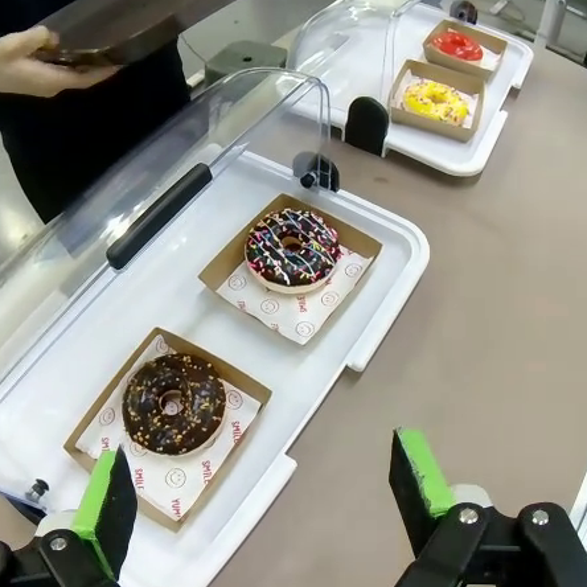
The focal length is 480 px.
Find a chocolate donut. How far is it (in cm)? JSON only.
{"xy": [175, 397], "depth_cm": 40.3}
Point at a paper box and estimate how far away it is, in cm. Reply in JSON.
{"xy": [172, 483], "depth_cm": 39.6}
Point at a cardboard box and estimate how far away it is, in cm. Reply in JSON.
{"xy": [471, 85], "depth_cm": 62.4}
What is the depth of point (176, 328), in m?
0.472
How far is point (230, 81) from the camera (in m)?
0.407
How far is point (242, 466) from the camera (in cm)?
39.6
